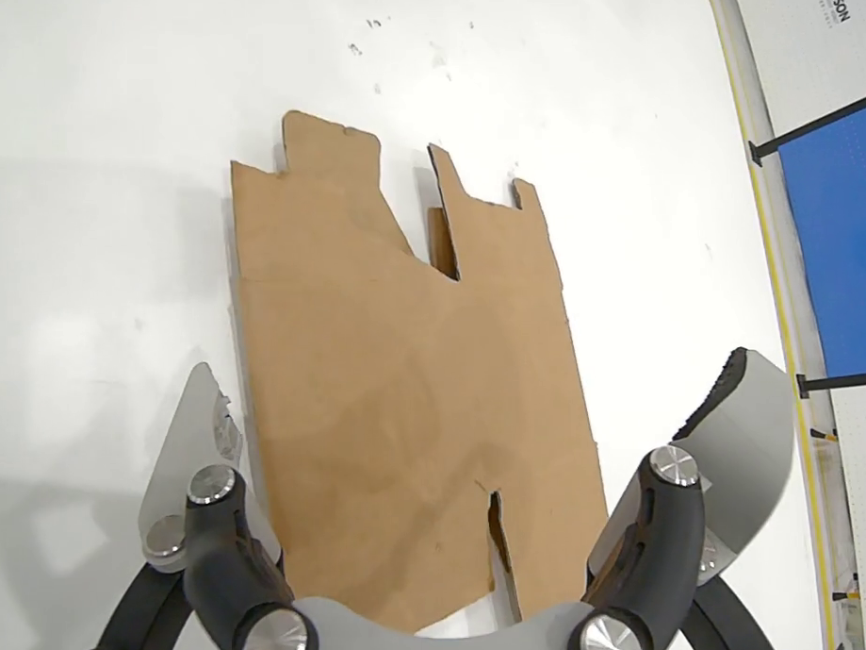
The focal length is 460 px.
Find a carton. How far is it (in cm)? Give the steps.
Pixel: (403, 360)
Edge pixels: (373, 135), (454, 612)
Span in pixels = √((454 - 373)² + (612 - 135)²) = 484 px
Real span ≈ 18.5 cm
Depth = focal length · real span / span in pixels = 460 · 18.5 / 484 = 17.6 cm
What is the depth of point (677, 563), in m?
0.07
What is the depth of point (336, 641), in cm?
6.0
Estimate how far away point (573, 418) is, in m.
0.23
